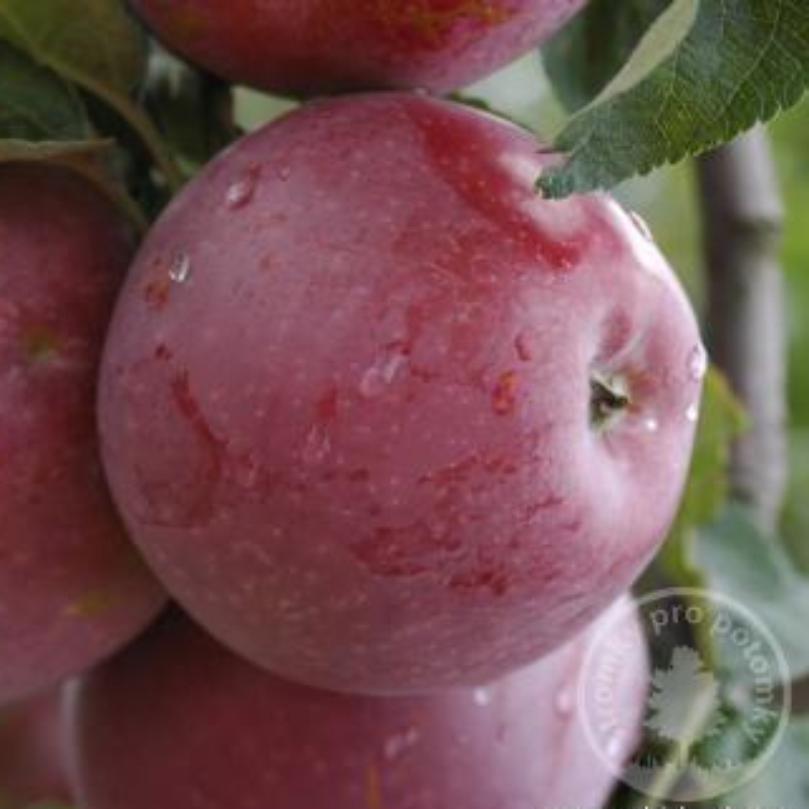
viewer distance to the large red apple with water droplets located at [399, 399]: 331mm
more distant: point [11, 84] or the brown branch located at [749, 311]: the brown branch located at [749, 311]
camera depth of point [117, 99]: 381mm
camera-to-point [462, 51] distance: 352mm
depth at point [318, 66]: 357mm
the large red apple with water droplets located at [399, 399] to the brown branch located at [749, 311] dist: 155mm
